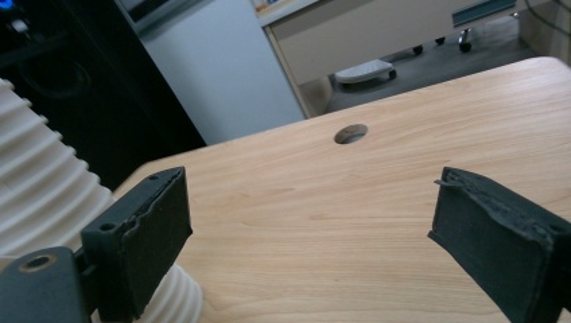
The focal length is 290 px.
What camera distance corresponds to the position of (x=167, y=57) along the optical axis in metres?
1.708

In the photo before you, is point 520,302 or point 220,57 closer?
point 520,302

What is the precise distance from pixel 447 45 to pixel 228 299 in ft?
7.056

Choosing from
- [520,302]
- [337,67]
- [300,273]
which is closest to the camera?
[520,302]

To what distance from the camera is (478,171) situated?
0.262 metres

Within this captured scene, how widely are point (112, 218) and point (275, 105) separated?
1684 millimetres

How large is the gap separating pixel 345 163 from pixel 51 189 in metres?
0.287

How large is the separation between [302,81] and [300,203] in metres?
1.347

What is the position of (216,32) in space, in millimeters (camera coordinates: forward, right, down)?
(1531, -358, -681)

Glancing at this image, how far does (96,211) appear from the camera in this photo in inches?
8.20

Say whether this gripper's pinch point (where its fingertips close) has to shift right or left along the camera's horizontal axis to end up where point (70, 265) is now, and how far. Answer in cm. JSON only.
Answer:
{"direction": "left", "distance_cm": 5.0}

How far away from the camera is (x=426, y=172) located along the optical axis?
11.42 inches

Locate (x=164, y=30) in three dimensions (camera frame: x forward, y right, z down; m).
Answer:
(1.602, -0.658, -0.729)

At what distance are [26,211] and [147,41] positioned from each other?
5.850 feet

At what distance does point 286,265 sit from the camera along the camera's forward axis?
0.905 ft

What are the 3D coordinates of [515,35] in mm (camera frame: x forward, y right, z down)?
(1595, 1270, -697)

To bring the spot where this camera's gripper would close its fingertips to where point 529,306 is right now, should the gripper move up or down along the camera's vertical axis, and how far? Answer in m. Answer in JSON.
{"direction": "down", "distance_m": 0.022}

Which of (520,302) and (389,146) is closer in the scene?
(520,302)

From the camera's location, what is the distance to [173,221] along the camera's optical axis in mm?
83

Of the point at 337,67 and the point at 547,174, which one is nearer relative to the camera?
the point at 547,174

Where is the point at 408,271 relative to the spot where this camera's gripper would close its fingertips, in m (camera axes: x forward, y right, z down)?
(0.106, 0.084, 0.074)

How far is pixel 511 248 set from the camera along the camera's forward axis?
0.065 metres

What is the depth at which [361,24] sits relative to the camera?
132.6 centimetres

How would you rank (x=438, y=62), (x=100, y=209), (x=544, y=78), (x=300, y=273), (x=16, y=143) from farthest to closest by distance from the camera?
(x=438, y=62), (x=544, y=78), (x=300, y=273), (x=100, y=209), (x=16, y=143)

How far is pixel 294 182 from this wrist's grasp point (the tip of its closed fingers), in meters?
0.269

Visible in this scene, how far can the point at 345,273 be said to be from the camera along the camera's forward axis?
240 mm

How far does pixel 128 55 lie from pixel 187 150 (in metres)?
0.551
